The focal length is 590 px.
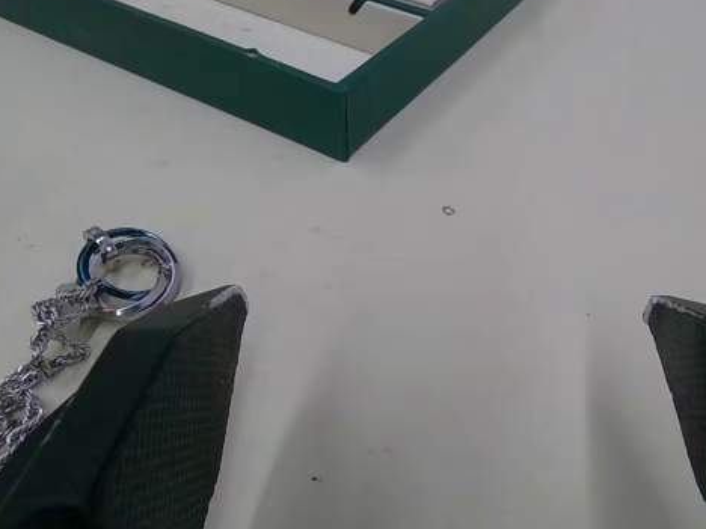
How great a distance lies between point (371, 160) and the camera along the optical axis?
17.7 centimetres

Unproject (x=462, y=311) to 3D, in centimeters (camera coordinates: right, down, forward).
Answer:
(2.6, 1.1, 13.8)

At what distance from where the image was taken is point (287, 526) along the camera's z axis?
0.11 m

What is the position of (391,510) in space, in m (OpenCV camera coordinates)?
(0.007, 0.045, 0.107)

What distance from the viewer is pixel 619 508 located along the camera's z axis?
4.12 inches

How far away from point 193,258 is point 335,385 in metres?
0.05

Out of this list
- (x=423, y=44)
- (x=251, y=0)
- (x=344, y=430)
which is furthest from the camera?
(x=251, y=0)

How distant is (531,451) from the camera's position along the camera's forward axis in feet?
0.37

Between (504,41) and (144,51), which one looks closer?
(144,51)

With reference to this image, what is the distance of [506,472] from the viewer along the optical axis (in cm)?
11.1

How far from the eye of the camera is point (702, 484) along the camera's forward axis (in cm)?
8.7

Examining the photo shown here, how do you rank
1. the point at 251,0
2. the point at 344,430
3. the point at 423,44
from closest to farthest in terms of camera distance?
the point at 344,430 → the point at 423,44 → the point at 251,0

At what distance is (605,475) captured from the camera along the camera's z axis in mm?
109

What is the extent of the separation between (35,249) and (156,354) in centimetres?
10.2

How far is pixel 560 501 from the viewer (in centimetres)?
10.6

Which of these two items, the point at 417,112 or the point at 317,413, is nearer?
the point at 317,413

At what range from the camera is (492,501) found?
107 millimetres

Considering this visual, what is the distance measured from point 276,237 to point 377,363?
4.7cm

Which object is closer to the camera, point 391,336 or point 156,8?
point 391,336

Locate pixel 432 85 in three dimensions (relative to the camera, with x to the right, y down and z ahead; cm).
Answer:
(2.8, -6.3, 20.5)

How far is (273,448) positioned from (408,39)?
0.402 feet

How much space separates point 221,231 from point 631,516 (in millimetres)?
115

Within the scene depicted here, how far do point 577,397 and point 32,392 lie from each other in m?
0.11
